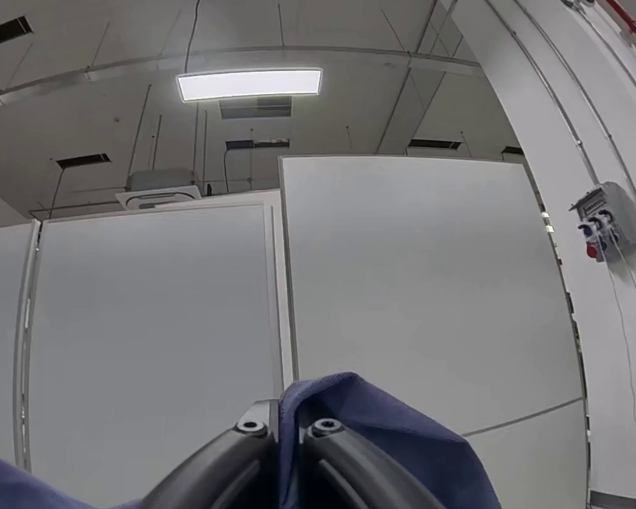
point-to-point distance the surface at (195, 14)–the surface at (306, 335)	4.50 m
distance between the surface at (47, 205) and the surface at (147, 141)	3.81 m
further back: the surface at (195, 14) or the surface at (149, 237)	the surface at (195, 14)
